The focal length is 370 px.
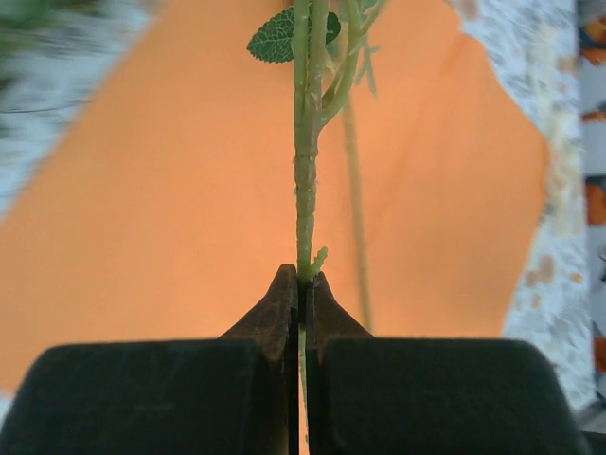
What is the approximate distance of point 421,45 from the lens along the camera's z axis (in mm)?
446

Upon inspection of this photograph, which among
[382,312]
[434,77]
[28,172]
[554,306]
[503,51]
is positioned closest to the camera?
[28,172]

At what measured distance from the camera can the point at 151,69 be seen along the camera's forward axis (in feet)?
1.011

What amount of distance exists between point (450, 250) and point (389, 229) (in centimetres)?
10.4

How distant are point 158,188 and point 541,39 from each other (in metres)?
0.606

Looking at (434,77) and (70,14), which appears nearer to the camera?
(70,14)

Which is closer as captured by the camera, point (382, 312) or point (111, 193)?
point (111, 193)

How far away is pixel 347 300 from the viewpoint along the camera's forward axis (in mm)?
400

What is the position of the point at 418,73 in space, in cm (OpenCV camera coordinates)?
(14.4, -18.6, 44.3)

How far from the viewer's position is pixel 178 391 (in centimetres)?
3.1

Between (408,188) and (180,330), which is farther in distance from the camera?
(408,188)

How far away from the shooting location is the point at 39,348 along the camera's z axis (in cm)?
27.4

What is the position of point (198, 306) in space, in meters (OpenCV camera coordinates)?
(-0.089, 0.069, 0.327)

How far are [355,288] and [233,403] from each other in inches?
15.03

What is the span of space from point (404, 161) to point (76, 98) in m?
0.333

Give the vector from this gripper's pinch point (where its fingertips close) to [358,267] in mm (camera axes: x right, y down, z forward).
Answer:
(63, 24, 257)

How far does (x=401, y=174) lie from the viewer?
432 mm

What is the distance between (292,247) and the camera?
14.55 inches

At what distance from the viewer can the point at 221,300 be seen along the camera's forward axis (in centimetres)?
33.7

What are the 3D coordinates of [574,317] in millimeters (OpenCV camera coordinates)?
(458, 148, 611)

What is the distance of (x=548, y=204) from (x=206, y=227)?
1.747 feet

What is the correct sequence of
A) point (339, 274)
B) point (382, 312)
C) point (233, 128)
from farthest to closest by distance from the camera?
point (382, 312) → point (339, 274) → point (233, 128)

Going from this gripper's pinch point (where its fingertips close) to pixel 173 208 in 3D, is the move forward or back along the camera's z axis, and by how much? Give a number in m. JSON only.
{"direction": "forward", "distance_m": 0.168}

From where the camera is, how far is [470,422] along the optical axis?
1.14 inches

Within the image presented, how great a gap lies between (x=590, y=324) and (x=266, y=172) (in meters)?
0.641

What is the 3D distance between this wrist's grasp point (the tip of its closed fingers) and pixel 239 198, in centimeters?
20.8

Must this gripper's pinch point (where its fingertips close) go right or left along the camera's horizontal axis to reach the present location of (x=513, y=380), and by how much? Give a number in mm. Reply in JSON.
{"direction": "right", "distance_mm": 17}
